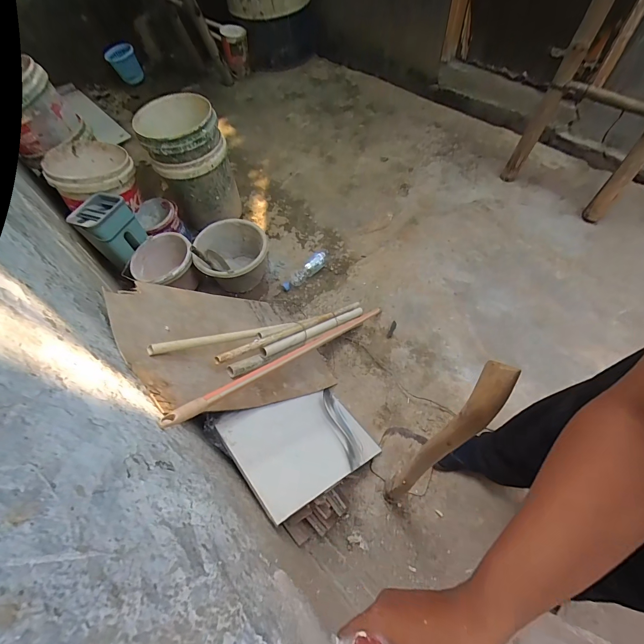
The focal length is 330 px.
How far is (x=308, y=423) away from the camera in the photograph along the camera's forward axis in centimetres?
93.1

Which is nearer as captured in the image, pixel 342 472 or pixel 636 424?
pixel 636 424

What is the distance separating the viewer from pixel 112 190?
1374 millimetres

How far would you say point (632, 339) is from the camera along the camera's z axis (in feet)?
4.134

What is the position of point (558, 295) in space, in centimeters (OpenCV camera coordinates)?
(99.3, -11.2, 137.3)

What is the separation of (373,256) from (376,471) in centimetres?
92.4

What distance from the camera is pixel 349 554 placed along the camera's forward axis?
913mm

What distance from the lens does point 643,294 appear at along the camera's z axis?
4.526 ft

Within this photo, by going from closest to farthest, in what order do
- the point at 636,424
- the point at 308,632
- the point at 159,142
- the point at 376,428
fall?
the point at 636,424, the point at 308,632, the point at 376,428, the point at 159,142

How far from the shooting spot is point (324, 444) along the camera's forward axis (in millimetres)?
899

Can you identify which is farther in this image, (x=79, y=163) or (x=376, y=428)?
(x=79, y=163)

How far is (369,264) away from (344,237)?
0.776 feet

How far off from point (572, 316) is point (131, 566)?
1595 millimetres

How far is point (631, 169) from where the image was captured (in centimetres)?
135.2

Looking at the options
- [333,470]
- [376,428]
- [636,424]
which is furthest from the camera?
[376,428]

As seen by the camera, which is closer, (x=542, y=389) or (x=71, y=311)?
(x=71, y=311)

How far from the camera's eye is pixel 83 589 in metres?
0.190

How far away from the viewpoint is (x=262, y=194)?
1.829 meters

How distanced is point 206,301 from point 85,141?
1141 mm

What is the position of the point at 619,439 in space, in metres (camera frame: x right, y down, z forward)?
(0.240, 0.095, 0.264)

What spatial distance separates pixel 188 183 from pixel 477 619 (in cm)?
159.2

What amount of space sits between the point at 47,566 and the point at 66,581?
0.047ft

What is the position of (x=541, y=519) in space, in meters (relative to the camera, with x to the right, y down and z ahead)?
(0.185, 0.166, 0.274)
